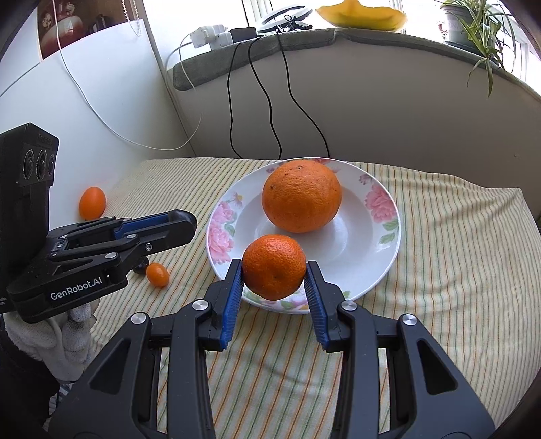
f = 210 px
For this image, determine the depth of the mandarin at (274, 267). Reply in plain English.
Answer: Around 3.9 in.
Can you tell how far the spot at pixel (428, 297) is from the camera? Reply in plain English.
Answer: I'd estimate 5.1 in.
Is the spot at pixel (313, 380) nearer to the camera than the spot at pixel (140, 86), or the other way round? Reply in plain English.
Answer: Should be the spot at pixel (313, 380).
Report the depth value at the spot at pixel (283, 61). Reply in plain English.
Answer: About 12.4 in from the camera.
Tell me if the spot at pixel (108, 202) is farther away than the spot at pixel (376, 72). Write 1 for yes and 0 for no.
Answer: 1
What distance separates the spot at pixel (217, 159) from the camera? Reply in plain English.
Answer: Around 13.5 in.
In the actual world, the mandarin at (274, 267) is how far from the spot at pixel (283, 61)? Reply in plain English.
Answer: Close to 14.9 in.
